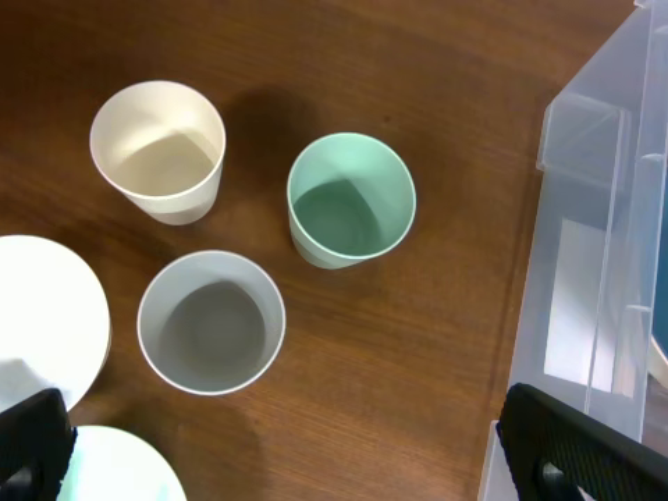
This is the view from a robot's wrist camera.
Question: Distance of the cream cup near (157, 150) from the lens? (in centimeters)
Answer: 31.3 cm

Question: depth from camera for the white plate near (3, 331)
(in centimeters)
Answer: 28.8 cm

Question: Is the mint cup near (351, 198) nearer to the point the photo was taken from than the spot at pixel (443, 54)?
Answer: Yep

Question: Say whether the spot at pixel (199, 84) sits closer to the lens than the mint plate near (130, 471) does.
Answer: Nope

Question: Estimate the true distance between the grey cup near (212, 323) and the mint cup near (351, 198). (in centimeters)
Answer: 13.8 cm

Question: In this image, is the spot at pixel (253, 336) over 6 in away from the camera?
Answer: Yep

